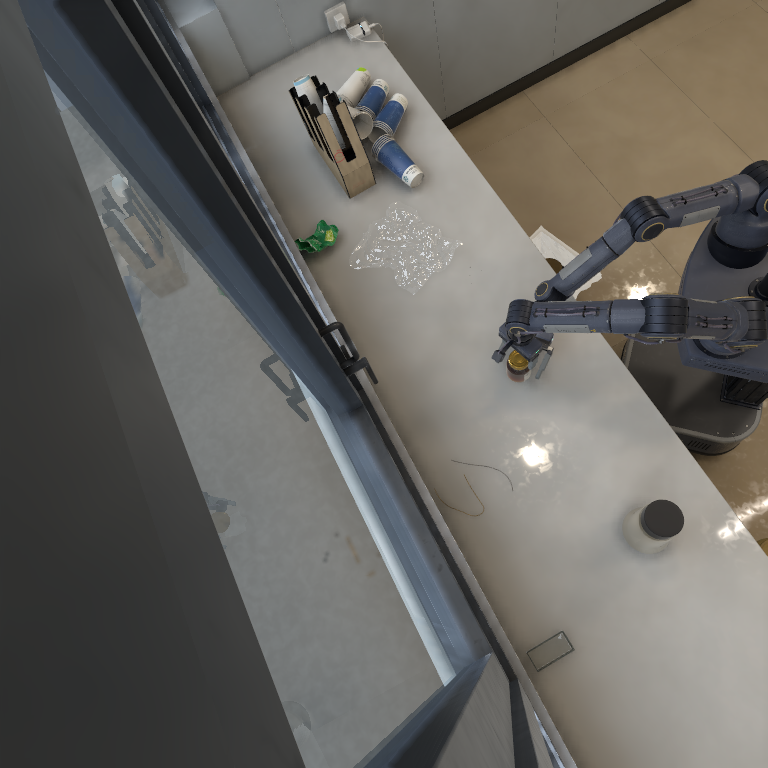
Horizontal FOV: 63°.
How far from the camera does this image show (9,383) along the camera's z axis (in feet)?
0.178

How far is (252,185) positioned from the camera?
1819 mm

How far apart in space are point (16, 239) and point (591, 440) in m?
1.764

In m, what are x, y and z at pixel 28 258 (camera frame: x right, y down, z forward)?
(-0.040, -0.014, 0.071)

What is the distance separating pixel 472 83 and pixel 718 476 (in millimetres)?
2067

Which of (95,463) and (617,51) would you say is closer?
(95,463)

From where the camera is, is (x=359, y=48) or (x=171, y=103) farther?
(x=359, y=48)

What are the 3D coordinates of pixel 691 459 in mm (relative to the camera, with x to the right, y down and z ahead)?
(807, 198, 1655)

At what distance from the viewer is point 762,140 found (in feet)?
9.358

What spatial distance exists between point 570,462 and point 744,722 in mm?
696

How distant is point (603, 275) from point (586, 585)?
1588 mm

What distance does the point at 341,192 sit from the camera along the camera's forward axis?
7.112 feet

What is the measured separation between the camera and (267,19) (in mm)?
2286

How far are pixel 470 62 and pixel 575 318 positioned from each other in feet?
6.547

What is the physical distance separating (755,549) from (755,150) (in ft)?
6.854

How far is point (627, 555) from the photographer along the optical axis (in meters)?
1.600

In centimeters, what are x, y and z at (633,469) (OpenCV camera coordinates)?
(66.2, 22.7, 167.2)

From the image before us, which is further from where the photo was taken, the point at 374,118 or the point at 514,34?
the point at 514,34

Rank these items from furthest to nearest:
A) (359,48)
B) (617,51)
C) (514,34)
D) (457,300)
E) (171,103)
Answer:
(617,51)
(514,34)
(359,48)
(457,300)
(171,103)

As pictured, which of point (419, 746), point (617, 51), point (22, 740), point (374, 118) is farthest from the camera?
point (617, 51)

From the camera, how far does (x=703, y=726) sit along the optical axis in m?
1.443

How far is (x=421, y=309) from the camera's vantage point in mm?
1952

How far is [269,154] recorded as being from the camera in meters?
2.286
